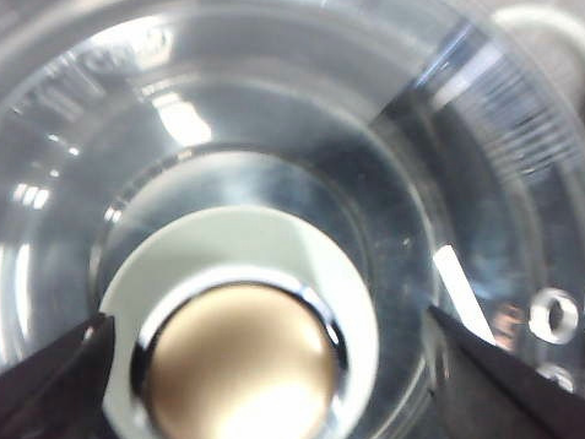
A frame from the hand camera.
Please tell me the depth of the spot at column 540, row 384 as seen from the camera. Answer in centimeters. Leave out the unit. 9.3
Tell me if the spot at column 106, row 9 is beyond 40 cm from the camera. no
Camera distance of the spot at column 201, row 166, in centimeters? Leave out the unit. 26.9
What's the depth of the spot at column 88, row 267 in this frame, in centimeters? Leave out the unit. 26.4
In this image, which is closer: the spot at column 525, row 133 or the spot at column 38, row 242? spot at column 525, row 133
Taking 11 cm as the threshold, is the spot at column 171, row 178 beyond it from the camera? yes
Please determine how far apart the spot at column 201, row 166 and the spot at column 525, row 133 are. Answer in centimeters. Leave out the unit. 14.6
